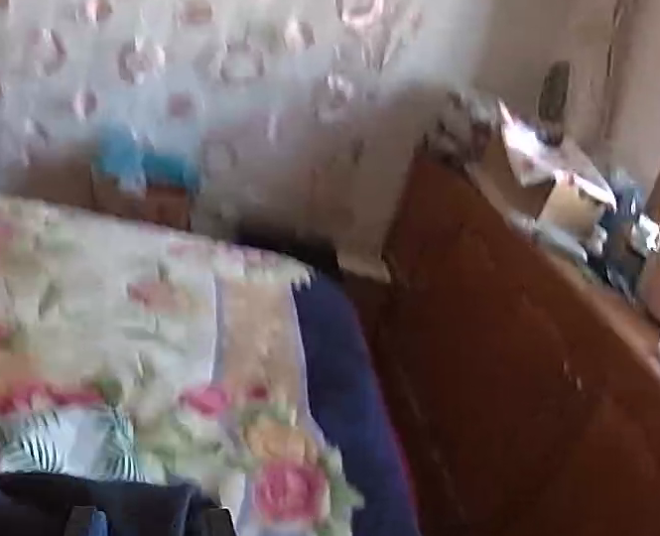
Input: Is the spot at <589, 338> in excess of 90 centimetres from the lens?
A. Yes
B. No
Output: A
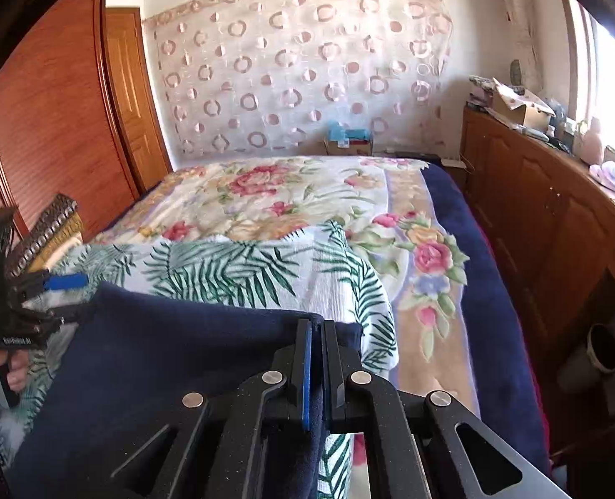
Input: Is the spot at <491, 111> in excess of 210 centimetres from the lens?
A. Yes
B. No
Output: B
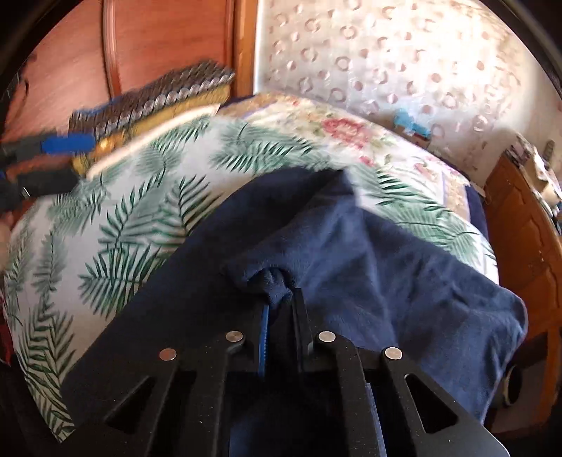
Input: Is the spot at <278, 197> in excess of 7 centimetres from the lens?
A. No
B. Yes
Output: B
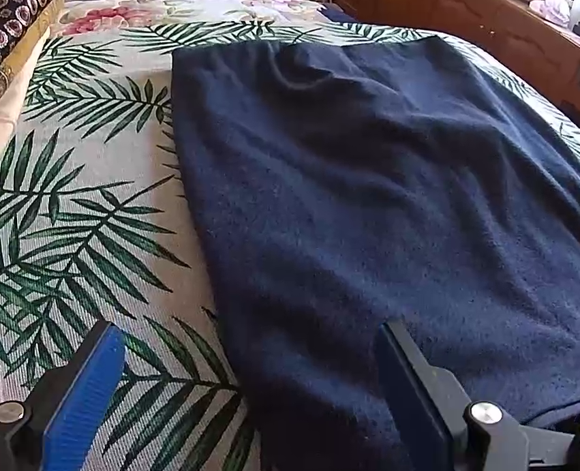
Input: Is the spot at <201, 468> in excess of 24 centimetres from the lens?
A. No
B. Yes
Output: A
